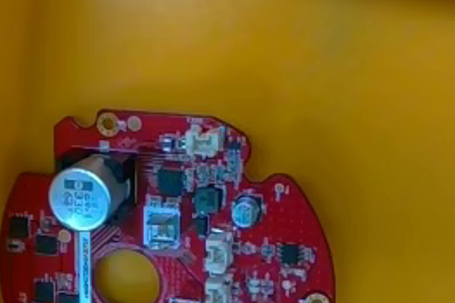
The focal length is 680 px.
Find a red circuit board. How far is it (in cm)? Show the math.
Location: (275, 291)
Endpoints: (1, 243), (333, 299)
Span in the image = √((333 - 1)² + (299 - 243)²) = 337 px
Actual span ≈ 9.0 cm
Depth = focal length · actual span / span in the image = 680 · 9.0 / 337 = 18.2 cm
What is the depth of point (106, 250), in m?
0.179
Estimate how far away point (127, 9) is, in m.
0.174
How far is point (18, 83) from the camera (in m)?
0.173
